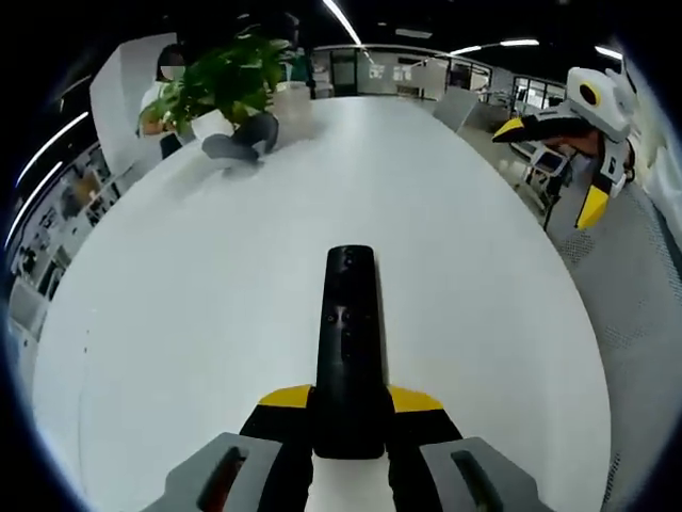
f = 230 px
Q1. Can you tell how far the black remote control at [348, 353] is from the camera (cm)?
A1. 11.4 cm

Q2. what is distance of the white oval table at [213, 300] to the camera
I need it in cm.
A2. 17.1 cm

Q3. The white oval table at [213, 300] and the black remote control at [348, 353]: distance (cm)?
A3. 13.5 cm

Q4. How far does the camera sit from the surface at [167, 333] (cm)?
A4. 14.8 cm

